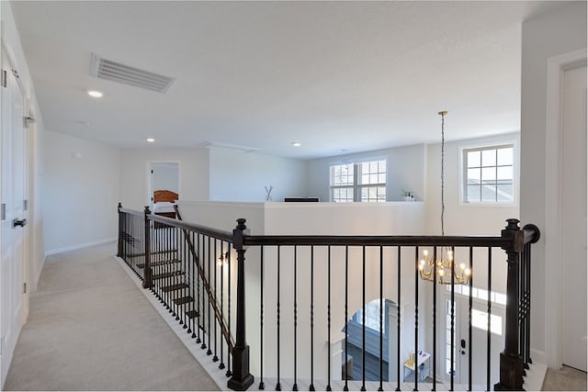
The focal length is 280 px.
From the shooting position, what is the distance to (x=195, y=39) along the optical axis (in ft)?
6.70

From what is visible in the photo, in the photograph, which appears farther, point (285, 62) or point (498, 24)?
point (285, 62)

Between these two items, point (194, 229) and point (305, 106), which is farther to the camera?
point (305, 106)

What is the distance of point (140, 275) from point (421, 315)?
18.0 feet

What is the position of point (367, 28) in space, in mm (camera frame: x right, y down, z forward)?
(493, -1134, 1901)

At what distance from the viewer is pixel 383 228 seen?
5.05 metres

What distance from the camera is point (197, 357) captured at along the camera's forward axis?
73.4 inches

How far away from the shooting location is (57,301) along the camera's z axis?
282cm

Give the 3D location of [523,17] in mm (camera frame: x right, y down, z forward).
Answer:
(1456, -1132, 1790)

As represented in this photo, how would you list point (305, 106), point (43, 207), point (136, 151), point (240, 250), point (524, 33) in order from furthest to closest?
point (136, 151)
point (43, 207)
point (305, 106)
point (524, 33)
point (240, 250)

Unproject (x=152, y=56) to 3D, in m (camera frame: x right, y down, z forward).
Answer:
(-1.15, -1.13, 2.28)

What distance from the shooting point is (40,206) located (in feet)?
14.5

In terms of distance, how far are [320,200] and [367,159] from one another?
1943 mm

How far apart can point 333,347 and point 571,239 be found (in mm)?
3571

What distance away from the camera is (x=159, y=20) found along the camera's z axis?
1808 mm

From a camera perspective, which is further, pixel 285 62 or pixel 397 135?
pixel 397 135

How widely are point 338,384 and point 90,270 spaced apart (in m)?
3.90

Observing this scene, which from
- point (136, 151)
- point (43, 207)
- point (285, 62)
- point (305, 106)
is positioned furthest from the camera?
point (136, 151)

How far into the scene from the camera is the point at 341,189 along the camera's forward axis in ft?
26.0

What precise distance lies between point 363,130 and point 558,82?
10.8ft

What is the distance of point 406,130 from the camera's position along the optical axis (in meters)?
4.89

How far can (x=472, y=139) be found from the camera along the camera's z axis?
5465 millimetres

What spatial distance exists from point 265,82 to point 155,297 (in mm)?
2493
